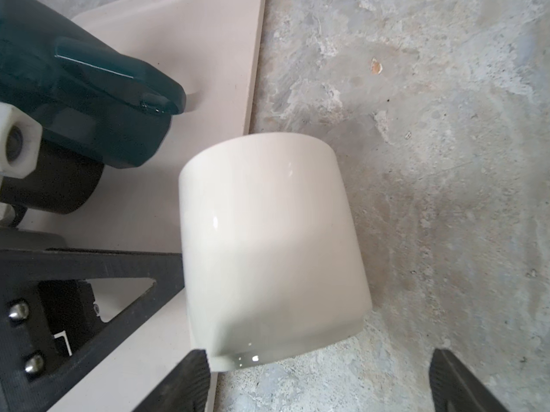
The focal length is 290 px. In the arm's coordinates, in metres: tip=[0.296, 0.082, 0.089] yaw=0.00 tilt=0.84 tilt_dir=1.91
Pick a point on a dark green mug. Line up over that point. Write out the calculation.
Dark green mug: pixel (18, 56)
Going straight down, the gripper lands at: (368, 335)
Offset right in the picture ≈ -0.184 m
Offset up in the picture ≈ 0.146 m
Picture right, in the arm's axes = (cos(yaw), sin(yaw)) = (cos(0.00), sin(0.00)) = (1.000, 0.000)
Picture up, in the arm's axes = (-sin(yaw), cos(yaw)) = (0.000, 1.000)
Move = offset right × picture right + offset up × picture up = -0.184 × (1.000, 0.000) + 0.146 × (0.000, 1.000) = (-0.184, 0.146) m
Goal = tip + move = (0.296, 0.082) + (-0.184, 0.146) = (0.112, 0.228) m
Distance to move = √((-0.184)² + 0.146²) = 0.235 m
Lined up before the move (within 0.02 m)? 0.235 ≥ 0.02, so no
